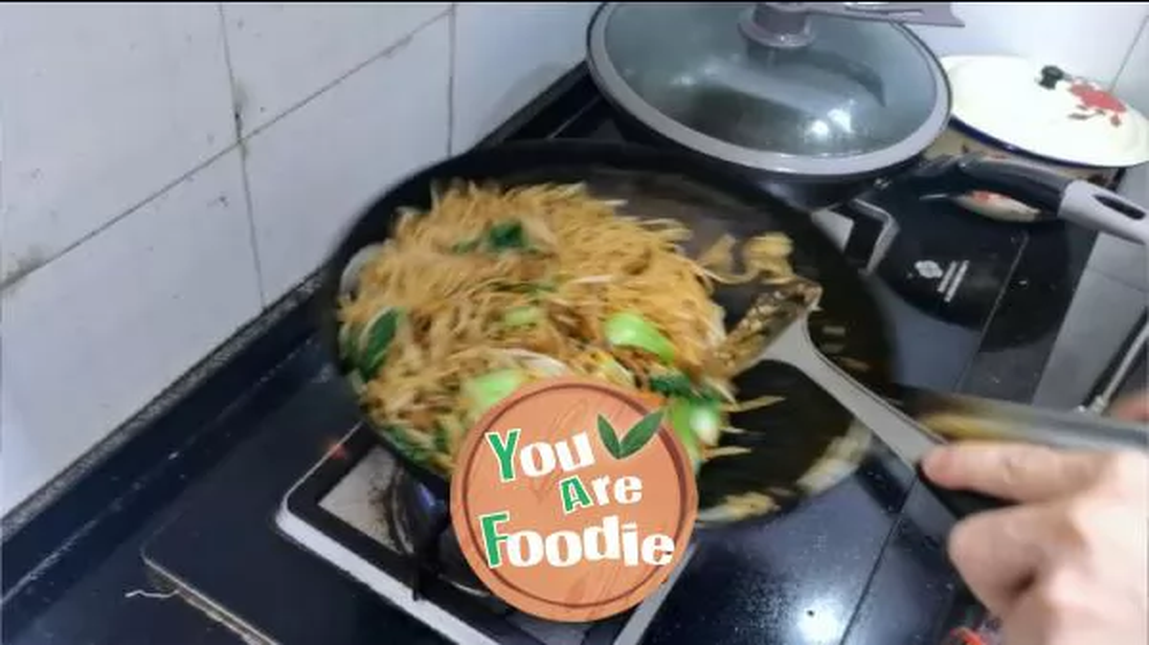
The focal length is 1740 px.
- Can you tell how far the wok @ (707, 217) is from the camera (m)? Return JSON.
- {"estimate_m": 1.019}
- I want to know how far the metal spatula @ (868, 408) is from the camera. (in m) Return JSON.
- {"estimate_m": 0.883}
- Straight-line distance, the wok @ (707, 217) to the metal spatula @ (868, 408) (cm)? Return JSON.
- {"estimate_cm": 18.6}
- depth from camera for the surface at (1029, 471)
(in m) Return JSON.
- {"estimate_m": 0.795}
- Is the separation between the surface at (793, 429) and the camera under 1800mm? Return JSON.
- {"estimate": true}
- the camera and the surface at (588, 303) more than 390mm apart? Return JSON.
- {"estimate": true}
